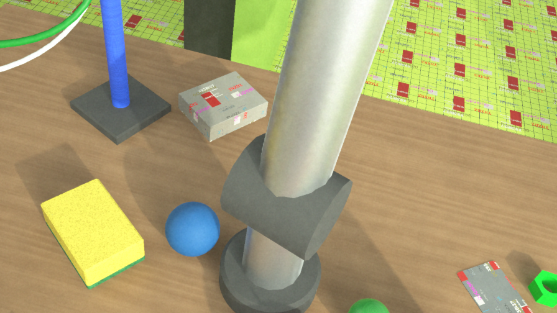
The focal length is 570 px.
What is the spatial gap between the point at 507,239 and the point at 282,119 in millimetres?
395

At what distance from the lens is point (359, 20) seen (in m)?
0.343

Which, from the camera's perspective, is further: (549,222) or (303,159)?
(549,222)

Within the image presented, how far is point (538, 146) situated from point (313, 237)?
0.480m

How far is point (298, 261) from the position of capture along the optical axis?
1.709 ft

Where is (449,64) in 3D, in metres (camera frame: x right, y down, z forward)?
(0.724, -0.390, 2.394)

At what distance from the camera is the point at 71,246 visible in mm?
548

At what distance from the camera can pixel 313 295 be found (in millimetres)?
556

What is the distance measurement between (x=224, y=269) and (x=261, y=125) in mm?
244

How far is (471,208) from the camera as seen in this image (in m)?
0.693

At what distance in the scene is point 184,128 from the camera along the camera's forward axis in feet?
2.367

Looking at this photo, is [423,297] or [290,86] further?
[423,297]

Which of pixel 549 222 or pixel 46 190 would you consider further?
pixel 549 222

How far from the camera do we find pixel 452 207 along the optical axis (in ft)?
2.267

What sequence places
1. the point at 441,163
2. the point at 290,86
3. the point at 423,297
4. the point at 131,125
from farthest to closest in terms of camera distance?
the point at 441,163, the point at 131,125, the point at 423,297, the point at 290,86

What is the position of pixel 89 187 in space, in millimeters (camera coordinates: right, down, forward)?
(-200, 33, 597)

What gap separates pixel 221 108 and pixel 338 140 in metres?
0.326

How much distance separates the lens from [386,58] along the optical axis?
236.3 cm

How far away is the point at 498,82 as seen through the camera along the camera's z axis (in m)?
2.353

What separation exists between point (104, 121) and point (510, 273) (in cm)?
50.8

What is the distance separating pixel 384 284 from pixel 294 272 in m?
0.123

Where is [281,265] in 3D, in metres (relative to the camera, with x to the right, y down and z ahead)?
(0.003, 0.099, 0.513)

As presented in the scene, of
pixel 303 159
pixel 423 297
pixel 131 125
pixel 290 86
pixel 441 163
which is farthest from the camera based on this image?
pixel 441 163
